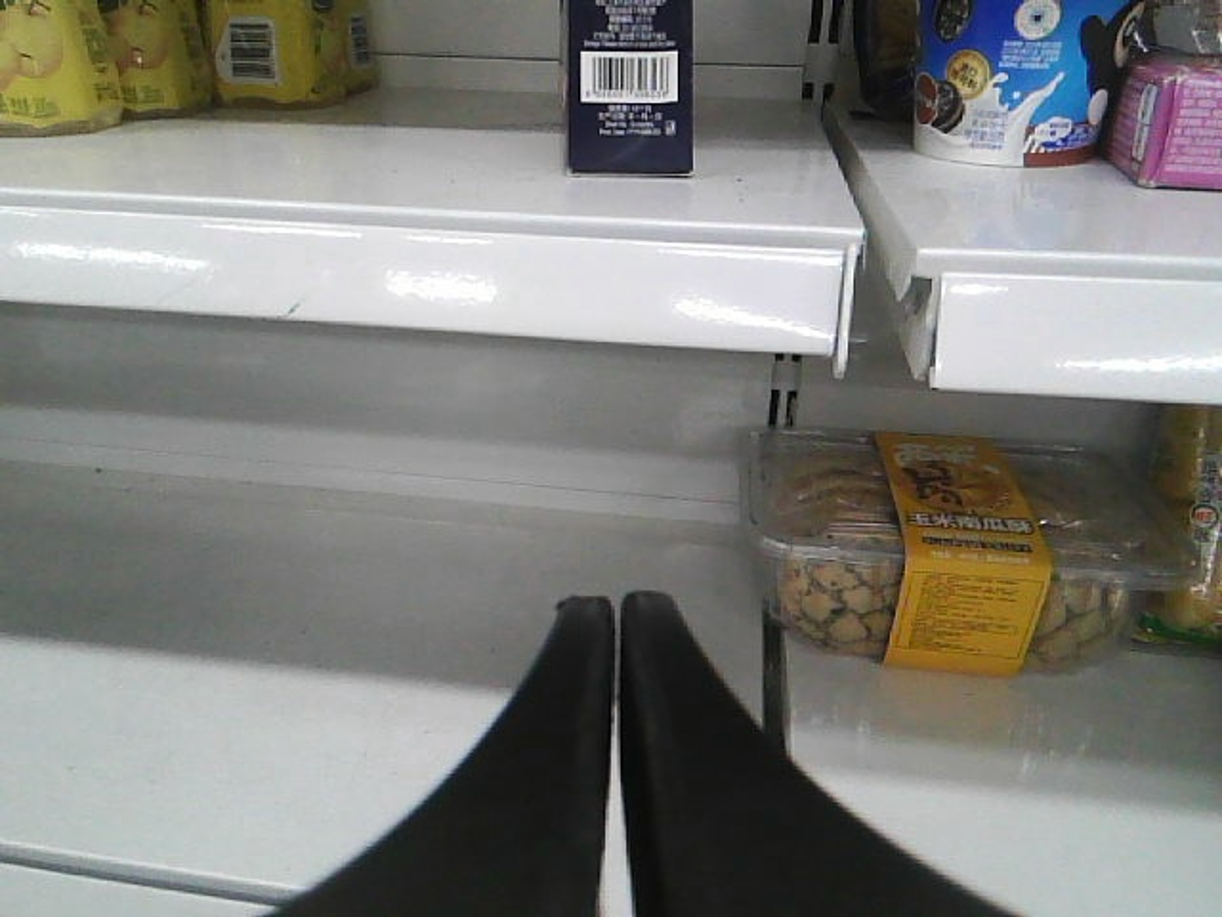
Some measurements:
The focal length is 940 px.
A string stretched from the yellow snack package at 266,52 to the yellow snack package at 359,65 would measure 9 cm.
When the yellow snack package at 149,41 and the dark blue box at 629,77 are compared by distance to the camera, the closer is the dark blue box.
